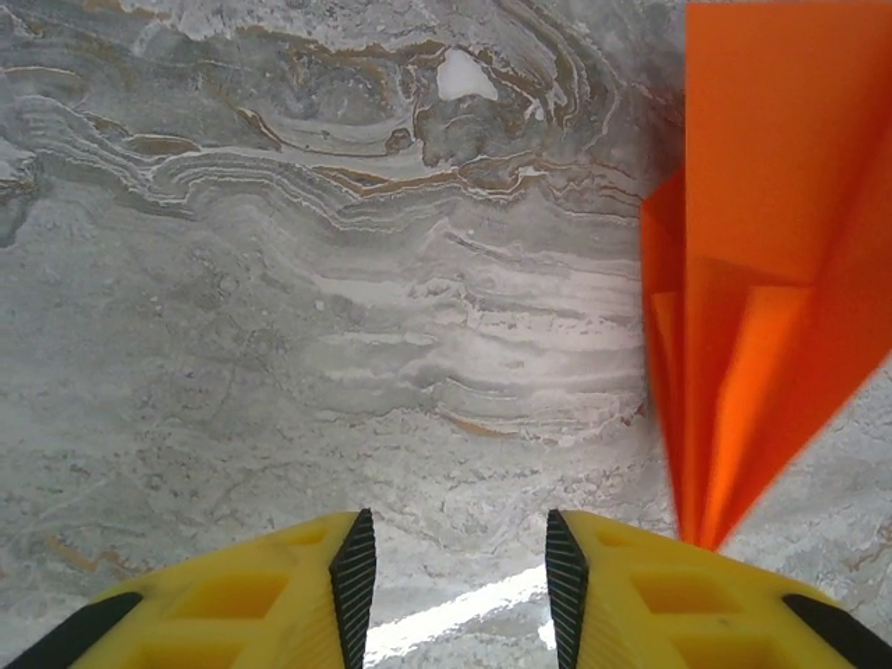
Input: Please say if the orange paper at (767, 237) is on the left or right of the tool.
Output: right
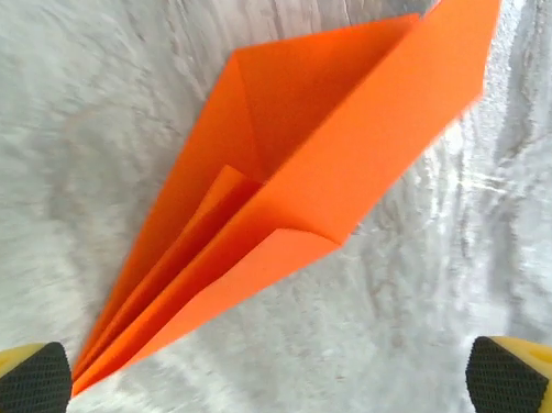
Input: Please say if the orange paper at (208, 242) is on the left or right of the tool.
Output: left
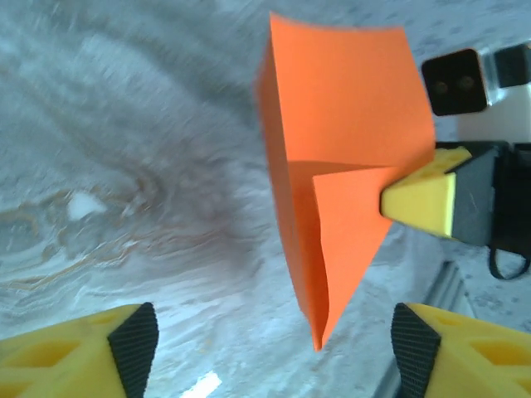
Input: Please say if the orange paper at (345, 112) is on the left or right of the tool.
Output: right
